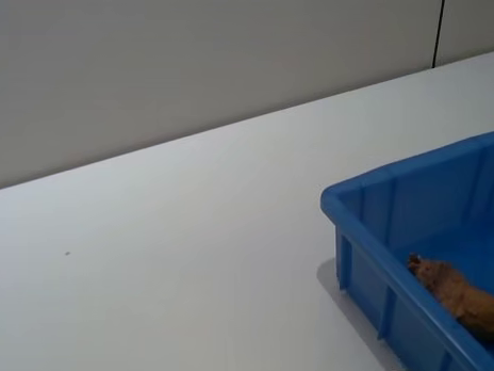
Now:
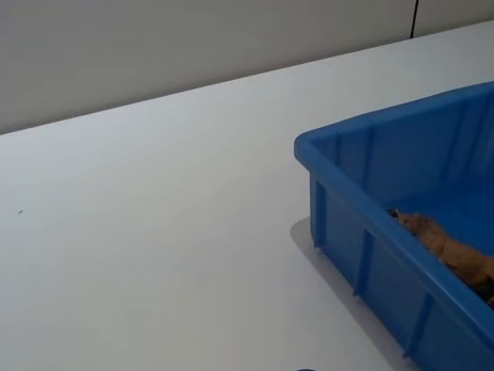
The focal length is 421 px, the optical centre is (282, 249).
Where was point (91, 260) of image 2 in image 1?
[131, 301]
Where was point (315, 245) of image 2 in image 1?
[341, 287]
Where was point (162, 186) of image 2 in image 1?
[195, 226]
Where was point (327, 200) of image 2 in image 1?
[351, 249]
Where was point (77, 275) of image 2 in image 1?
[119, 315]
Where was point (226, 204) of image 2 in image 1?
[255, 244]
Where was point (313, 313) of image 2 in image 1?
[338, 355]
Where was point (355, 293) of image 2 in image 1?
[379, 337]
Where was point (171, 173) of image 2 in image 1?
[204, 213]
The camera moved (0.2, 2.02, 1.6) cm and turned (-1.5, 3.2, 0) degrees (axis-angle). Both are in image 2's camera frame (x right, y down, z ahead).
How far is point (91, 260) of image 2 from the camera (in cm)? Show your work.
Match in image 1: (131, 301)
Lens distortion: small
Corrected for the turn = (131, 301) rotated by (1.5, -3.2, 0) degrees = (104, 291)
Parallax in y = 291 − 260 = 31 px
Pixels from centre = 291 − 249 = 42 px
Depth = (focal length × move down − pixels from centre × move ahead) ÷ parallax = (421 × 2.02 − 42 × 1.6) ÷ 31 = (850.42 − 67.2) ÷ 31 = 783.22 ÷ 31 = 25.3 cm
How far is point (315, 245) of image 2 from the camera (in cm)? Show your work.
Match in image 1: (341, 287)
Lens distortion: small
Corrected for the turn = (341, 287) rotated by (1.5, -3.2, 0) degrees = (317, 276)
Parallax in y = 276 − 245 = 31 px
Pixels from centre = 276 − 249 = 27 px
Depth = (focal length × move down − pixels from centre × move ahead) ÷ parallax = (421 × 2.02 − 27 × 1.6) ÷ 31 = (850.42 − 43.2) ÷ 31 = 807.22 ÷ 31 = 26.0 cm
